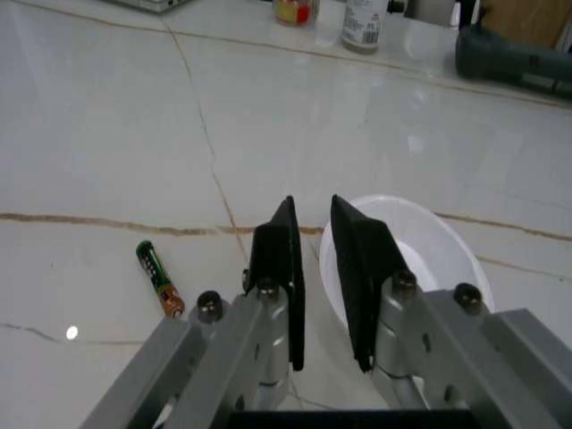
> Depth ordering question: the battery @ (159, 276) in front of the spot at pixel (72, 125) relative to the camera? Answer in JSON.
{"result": true}
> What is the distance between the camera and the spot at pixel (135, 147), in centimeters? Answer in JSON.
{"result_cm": 24.0}
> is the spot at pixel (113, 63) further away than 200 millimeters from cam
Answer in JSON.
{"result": true}
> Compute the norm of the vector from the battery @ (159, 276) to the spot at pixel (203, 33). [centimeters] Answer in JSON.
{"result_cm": 33.1}
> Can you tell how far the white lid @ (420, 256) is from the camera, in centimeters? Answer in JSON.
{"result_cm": 17.7}
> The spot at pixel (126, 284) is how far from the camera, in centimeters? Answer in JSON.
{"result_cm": 16.5}
